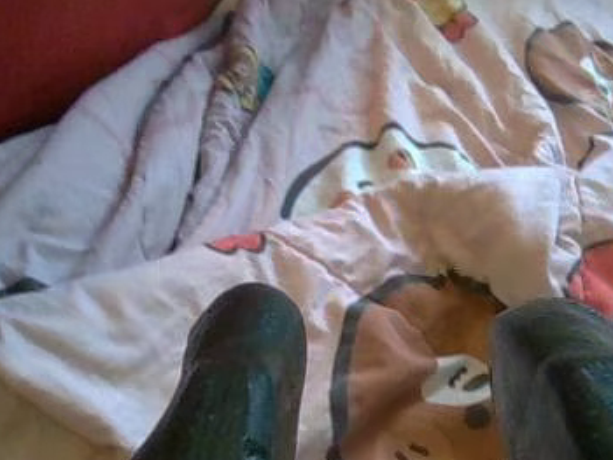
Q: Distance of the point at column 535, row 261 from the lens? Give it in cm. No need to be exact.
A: Depth: 42 centimeters.
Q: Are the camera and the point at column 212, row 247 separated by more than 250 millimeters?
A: Yes.
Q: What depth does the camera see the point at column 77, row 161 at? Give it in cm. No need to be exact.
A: Around 49 centimeters.
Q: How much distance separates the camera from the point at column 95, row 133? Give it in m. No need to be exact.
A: Roughly 0.52 meters.
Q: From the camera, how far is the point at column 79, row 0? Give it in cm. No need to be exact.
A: Looks like 53 centimeters.
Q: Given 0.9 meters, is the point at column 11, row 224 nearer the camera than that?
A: Yes.
